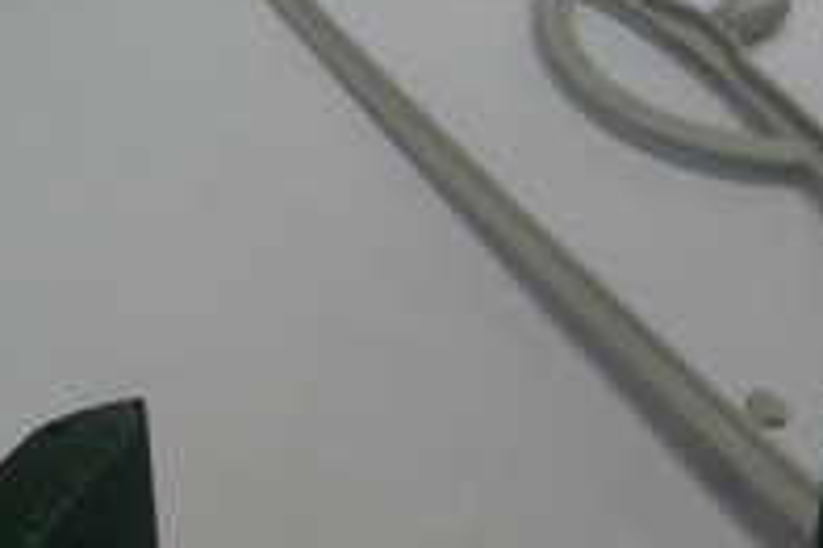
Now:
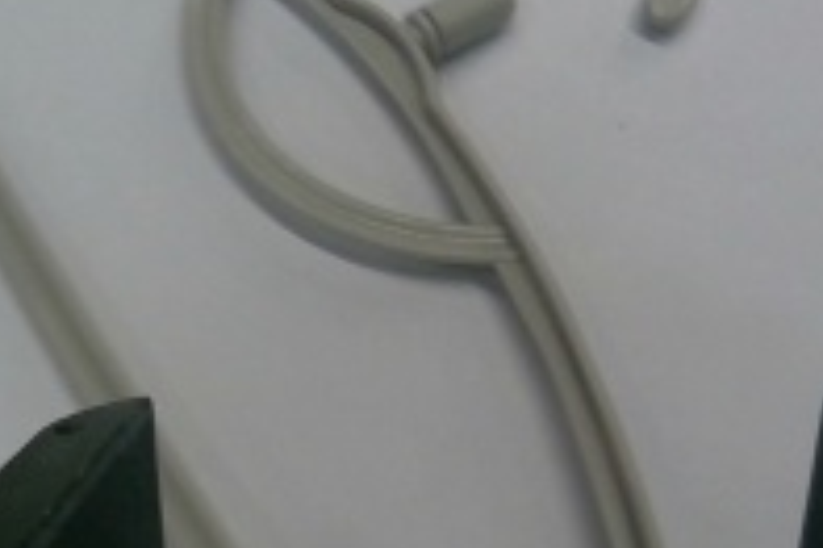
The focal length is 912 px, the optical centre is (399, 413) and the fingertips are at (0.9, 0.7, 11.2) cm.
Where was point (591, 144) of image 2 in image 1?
out of view
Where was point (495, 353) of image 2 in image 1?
[815, 229]
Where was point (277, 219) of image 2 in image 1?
[627, 143]
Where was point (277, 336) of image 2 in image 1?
[646, 213]
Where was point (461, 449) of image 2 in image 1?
[807, 284]
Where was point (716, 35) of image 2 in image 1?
out of view
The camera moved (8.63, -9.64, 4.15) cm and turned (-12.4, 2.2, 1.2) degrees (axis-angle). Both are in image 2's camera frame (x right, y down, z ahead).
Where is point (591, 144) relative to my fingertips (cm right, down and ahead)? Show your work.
Match in image 1: out of view, so can't triangulate
Estimated depth ~ 21.7 cm
Right of the camera = (x - centre x) * depth / focal length = (591 - 399) * 21.7 / 912 = 4.6 cm
Down from the camera = (y - centre y) * depth / focal length = (144 - 413) * 21.7 / 912 = -6.4 cm
From the fingertips = (right, down, depth) - fingertips = (4.6, -6.4, 21.7) - (0.9, 0.7, 11.2) = (3.7, -7.1, 10.5) cm
Would closing now pinch that exact spot? no
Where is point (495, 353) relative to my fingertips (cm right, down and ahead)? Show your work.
Match in image 1: (815, 229)
Lens distortion: small
With the camera's turn undone = (815, 229) rotated by (12.4, -2.2, -1.2) degrees = (795, 7)
Disparity in y = 7 - 353 = -346 px
Pixels from centre = 7 - 413 = -406 px
Depth = (focal length * move down - pixels from centre * move ahead) / disparity = (912 * (-9.64) - (-406) * 4.15) / (-346) = (-8791.68 - (-1684.9)) / (-346) = -7106.78 / (-346) = 20.5 cm
Right of the camera = (x - centre x) * depth / focal length = (495 - 399) * 20.5 / 912 = 2.2 cm
Down from the camera = (y - centre y) * depth / focal length = (353 - 413) * 20.5 / 912 = -1.3 cm
From the fingertips = (right, down, depth) - fingertips = (2.2, -1.3, 20.5) - (0.9, 0.7, 11.2) = (1.3, -2.0, 9.3) cm
Would closing now pinch that exact spot? no
